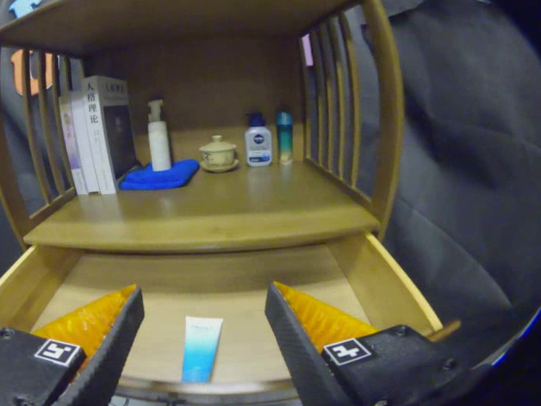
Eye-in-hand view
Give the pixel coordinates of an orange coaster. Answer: I don't see any orange coaster in this image.
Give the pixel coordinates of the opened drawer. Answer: (15, 288)
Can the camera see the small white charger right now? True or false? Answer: false
